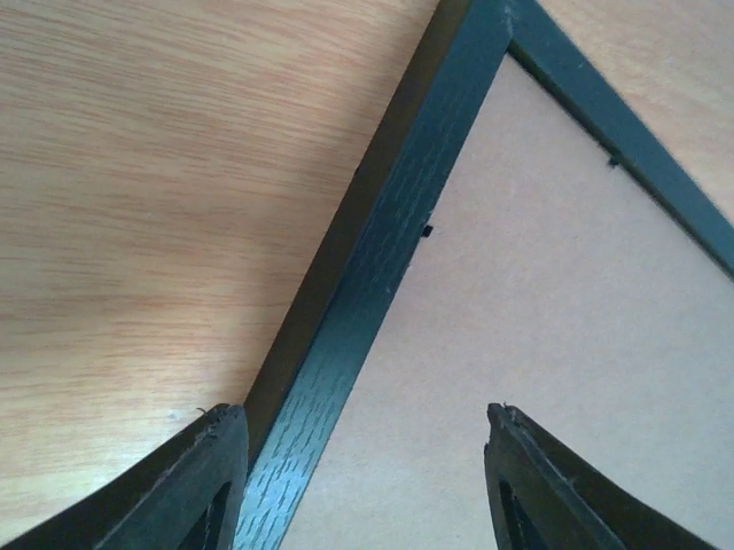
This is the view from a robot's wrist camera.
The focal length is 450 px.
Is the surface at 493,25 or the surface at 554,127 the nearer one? the surface at 493,25
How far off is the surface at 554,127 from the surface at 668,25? 0.111 m
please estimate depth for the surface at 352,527 0.145 m
